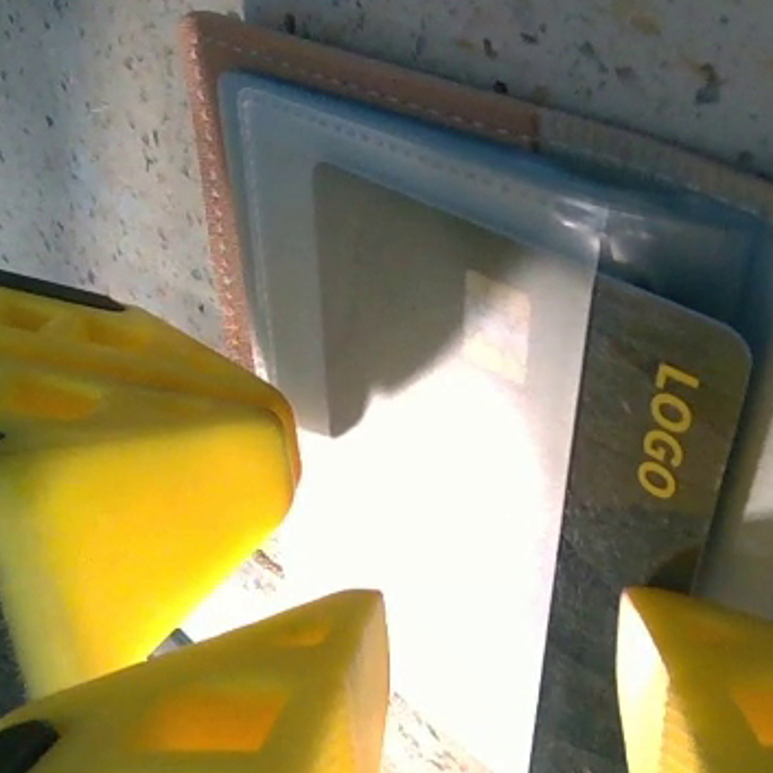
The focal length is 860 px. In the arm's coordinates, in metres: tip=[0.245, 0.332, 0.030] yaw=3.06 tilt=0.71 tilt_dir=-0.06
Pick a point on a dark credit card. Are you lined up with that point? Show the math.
Dark credit card: at (662, 436)
Where the gripper would land, going straight down: (561, 576)
Error right in the image ≈ 0.012 m
Error up in the image ≈ 0.025 m
Image right, in the arm's axes = (cos(yaw), sin(yaw)) = (cos(3.06), sin(3.06)) = (-0.997, 0.082)
Image up, in the arm's axes = (-sin(yaw), cos(yaw)) = (-0.082, -0.997)
Move = error right × image right + error up × image up = 0.012 × (-0.997, 0.082) + 0.025 × (-0.082, -0.997) = (-0.014, -0.024) m
New position = tip + move = (0.245, 0.332) + (-0.014, -0.024) = (0.231, 0.308) m
Distance to move = √((-0.014)² + (-0.024)²) = 0.028 m
Lined up (within 0.02 m)? 0.028 ≥ 0.02, so no
